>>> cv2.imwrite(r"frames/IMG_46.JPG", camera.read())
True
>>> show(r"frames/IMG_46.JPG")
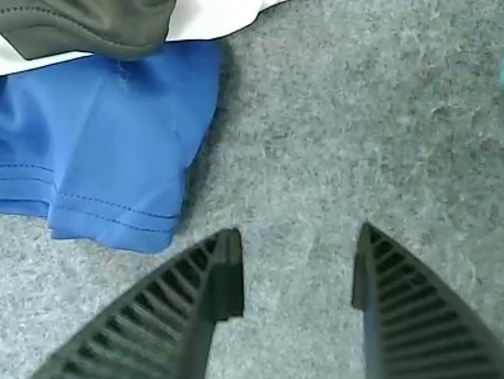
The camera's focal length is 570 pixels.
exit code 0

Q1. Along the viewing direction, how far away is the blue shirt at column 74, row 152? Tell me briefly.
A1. About 236 mm from the camera.

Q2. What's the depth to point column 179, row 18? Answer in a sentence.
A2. It's about 241 mm away.

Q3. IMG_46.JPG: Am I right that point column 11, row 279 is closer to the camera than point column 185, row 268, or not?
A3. no

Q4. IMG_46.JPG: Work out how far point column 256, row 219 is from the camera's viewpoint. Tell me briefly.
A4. Close to 268 mm.

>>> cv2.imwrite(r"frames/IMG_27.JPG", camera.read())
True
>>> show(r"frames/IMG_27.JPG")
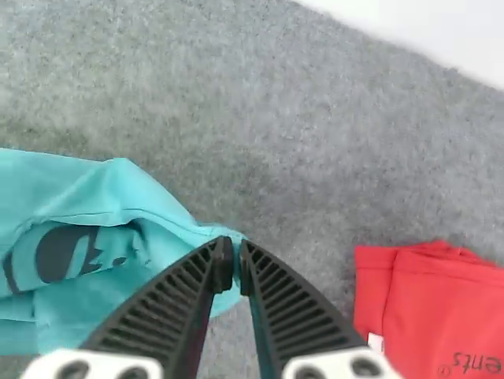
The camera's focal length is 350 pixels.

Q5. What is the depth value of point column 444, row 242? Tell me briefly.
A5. Somewhere near 323 mm.

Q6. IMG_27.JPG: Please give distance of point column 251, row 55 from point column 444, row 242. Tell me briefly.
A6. About 249 mm.

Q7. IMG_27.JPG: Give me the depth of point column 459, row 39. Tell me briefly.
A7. Maybe 354 mm.

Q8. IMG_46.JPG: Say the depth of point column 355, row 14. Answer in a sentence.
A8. It's about 267 mm away.

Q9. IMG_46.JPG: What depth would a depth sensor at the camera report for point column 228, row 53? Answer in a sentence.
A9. It's about 271 mm away.

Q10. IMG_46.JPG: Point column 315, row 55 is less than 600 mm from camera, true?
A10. yes

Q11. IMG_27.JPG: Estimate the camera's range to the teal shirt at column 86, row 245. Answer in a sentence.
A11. It's roughly 206 mm from the lens.

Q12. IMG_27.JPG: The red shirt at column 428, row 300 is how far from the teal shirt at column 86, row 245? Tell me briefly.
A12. Best guess: 257 mm.

